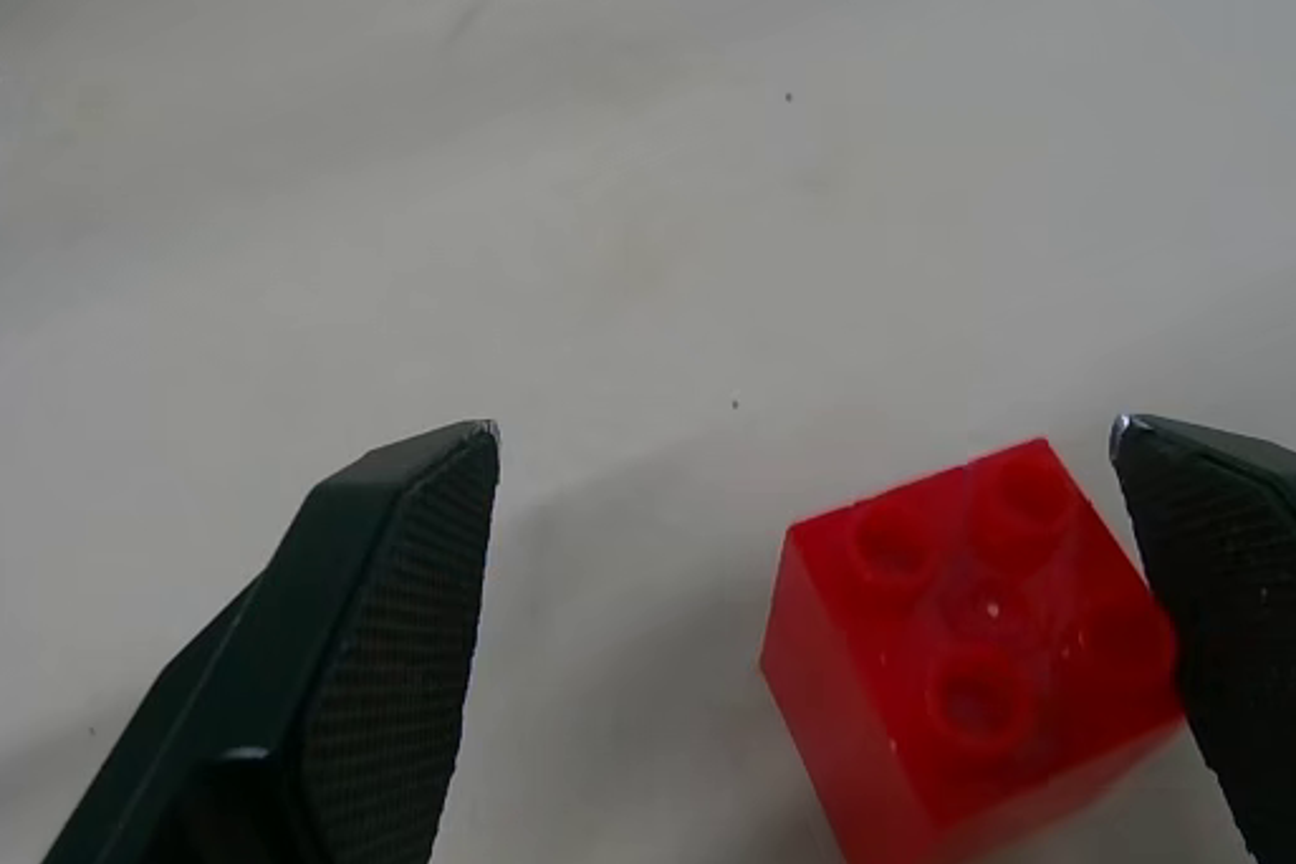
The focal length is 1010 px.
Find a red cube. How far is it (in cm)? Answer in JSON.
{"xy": [973, 658], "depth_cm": 9.0}
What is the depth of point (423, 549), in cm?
7.8
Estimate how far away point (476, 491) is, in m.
0.093
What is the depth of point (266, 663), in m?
0.061
